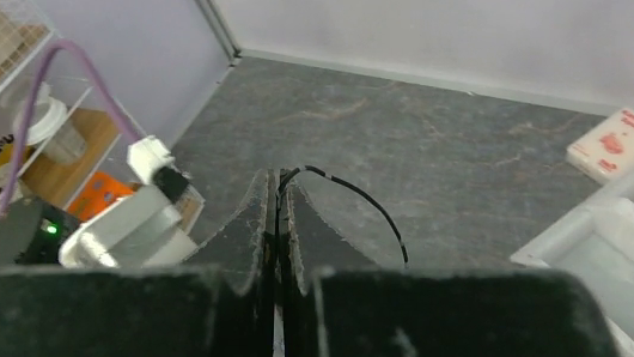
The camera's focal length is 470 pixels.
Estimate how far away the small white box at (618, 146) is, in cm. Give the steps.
True span: about 7.4 cm
Edges: (601, 122), (633, 167)
Apparent span = sqrt((633 - 601)^2 + (167 - 122)^2) = 55 px
Depth = focal length * true span / apparent span = 470 * 7.4 / 55 = 63.2 cm
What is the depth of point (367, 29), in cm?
85.4
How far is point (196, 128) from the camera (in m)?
0.98
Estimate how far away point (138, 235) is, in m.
0.20
